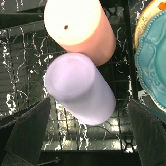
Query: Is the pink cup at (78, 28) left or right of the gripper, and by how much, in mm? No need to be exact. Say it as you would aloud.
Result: nine millimetres to the left
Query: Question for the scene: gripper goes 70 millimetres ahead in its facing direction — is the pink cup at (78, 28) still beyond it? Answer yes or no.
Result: no
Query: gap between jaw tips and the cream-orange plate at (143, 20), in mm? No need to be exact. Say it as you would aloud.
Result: one hundred eighty-two millimetres
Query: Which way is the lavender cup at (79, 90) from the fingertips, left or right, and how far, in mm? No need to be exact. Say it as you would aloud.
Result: eight millimetres to the left
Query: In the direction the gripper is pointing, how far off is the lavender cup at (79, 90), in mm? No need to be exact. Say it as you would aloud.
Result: five millimetres
